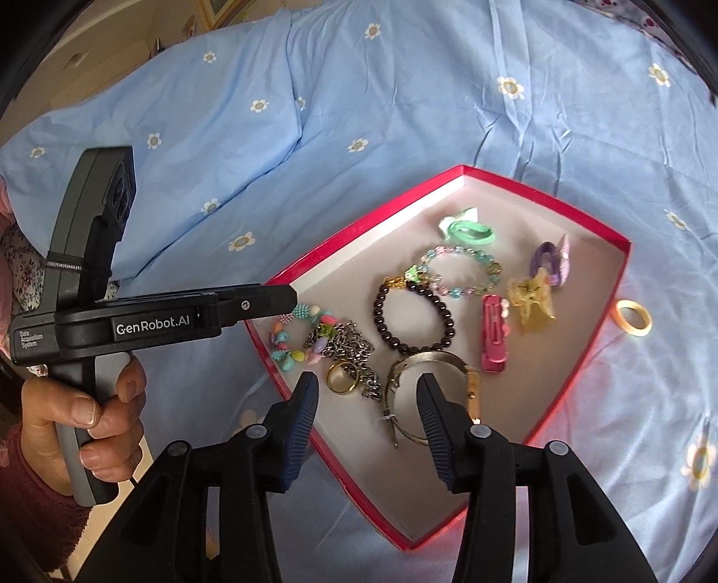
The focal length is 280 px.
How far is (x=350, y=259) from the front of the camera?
0.253 m

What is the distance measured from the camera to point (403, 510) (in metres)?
0.114

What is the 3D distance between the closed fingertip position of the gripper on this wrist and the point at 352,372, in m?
0.048

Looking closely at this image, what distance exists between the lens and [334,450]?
0.485 ft

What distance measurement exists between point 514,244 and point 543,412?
0.500 ft

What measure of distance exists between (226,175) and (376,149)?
0.351 meters

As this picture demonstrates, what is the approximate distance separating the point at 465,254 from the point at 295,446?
0.203 metres

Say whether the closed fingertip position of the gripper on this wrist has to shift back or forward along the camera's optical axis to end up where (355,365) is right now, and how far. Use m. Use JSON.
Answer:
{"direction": "forward", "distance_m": 0.049}

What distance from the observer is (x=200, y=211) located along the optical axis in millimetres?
507

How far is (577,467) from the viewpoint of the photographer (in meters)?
0.052

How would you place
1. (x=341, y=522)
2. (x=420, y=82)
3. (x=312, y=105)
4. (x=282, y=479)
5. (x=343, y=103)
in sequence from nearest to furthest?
(x=282, y=479), (x=341, y=522), (x=420, y=82), (x=343, y=103), (x=312, y=105)

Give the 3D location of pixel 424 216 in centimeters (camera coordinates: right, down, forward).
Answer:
(6.2, -9.4, 27.0)

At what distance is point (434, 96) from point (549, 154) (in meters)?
0.230

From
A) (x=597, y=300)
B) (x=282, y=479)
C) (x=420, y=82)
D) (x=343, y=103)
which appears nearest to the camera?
(x=282, y=479)

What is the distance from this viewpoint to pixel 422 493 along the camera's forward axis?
118 mm

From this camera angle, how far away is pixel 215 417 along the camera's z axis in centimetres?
19.6

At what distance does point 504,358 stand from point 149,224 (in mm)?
658

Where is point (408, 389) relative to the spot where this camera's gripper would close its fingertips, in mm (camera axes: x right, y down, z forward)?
(25, 13, 32)

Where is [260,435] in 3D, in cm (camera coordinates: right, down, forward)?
(-3.2, 3.9, 7.3)

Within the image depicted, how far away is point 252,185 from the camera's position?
0.555m

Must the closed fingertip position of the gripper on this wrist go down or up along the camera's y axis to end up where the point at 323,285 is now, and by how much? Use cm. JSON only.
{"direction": "up", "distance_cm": 5.6}

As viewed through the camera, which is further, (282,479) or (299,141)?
(299,141)

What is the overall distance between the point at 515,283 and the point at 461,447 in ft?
0.440

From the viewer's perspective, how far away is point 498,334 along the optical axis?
0.521 ft

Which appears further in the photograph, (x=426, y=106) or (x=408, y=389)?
(x=426, y=106)

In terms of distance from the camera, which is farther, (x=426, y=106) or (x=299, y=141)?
(x=299, y=141)

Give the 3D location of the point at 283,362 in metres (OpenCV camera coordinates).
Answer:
(-0.059, 0.039, 0.191)
